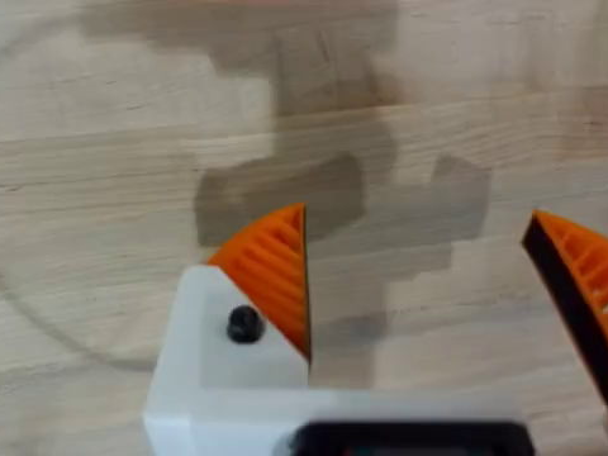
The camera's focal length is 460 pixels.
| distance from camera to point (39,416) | 0.274 metres. |
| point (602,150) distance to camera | 0.292 metres. |
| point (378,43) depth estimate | 0.258 metres. |
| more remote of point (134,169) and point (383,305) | Point (383,305). |
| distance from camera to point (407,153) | 0.271 metres. |
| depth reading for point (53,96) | 0.236 metres. |
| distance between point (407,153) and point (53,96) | 0.193 metres. |
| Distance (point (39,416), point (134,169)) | 0.161 metres. |
